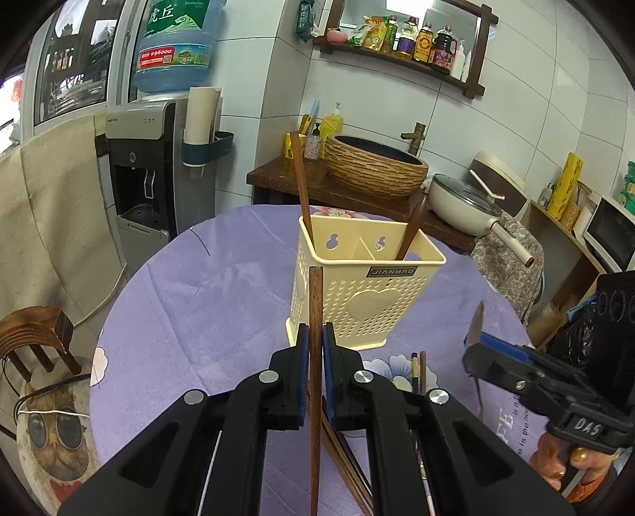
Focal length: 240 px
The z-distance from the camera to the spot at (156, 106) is 42.4 centimetres.
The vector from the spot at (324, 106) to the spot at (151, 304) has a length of 106.0 centimetres.
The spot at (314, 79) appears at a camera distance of 86.7 centimetres.
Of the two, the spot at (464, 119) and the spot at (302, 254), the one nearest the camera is the spot at (302, 254).
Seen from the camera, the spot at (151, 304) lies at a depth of 27.9 centimetres.
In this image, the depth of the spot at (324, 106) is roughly 93.8 centimetres.
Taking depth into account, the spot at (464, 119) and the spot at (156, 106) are 118.2 centimetres apart.
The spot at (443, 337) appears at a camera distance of 34.0 centimetres.
